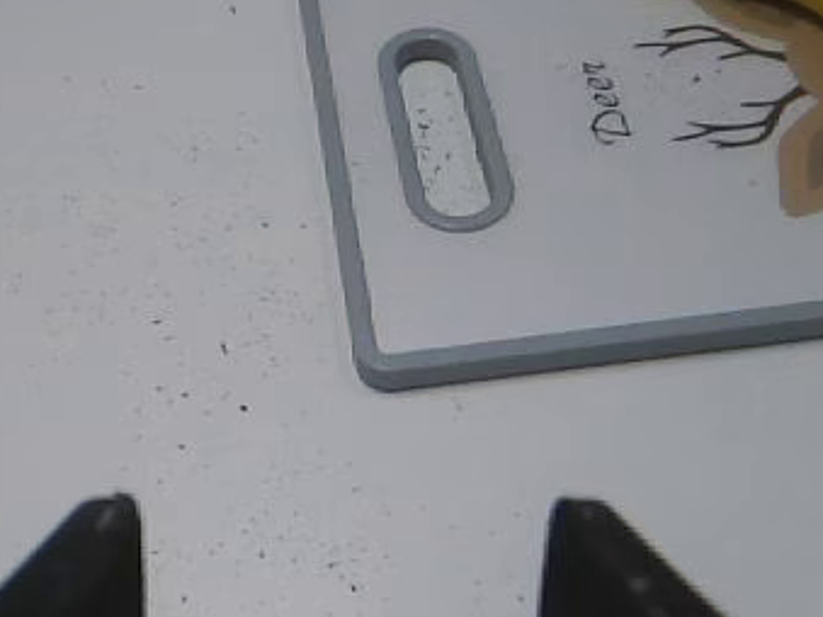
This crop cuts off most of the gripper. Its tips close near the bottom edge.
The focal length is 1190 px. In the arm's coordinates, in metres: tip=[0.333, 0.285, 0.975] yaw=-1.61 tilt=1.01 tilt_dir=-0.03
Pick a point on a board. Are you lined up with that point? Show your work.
Board: at (350, 163)
Where the gripper would land if lowered vertically: below the image
Error right in the image ~ 0.004 m
Error up in the image ~ 0.267 m
Image right, in the arm's axes = (cos(yaw), sin(yaw)) = (cos(-1.61), sin(-1.61)) = (-0.039, -0.999)
Image up, in the arm's axes = (-sin(yaw), cos(yaw)) = (0.999, -0.039)
Move = error right * image right + error up * image up = 0.004 * (-0.039, -0.999) + 0.267 * (0.999, -0.039) = (0.267, -0.014) m
Goal = tip + move = (0.333, 0.285) + (0.267, -0.014) = (0.600, 0.271) m
Length of the move = sqrt(0.267**2 + (-0.014)**2) = 0.267 m
Lined up (within 0.02 m)? 0.267 >= 0.02, so no
